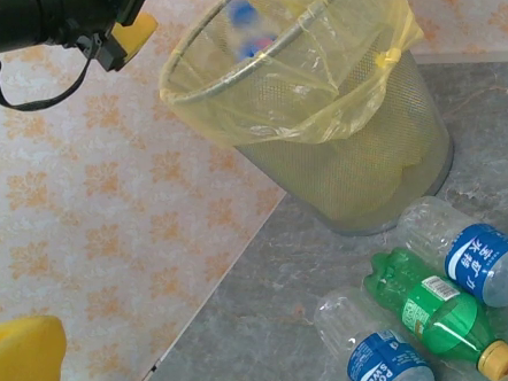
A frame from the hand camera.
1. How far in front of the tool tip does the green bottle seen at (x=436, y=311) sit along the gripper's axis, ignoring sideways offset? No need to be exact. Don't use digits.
Twenty-two centimetres.
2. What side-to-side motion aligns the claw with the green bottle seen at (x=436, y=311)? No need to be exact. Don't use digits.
Twelve centimetres right.
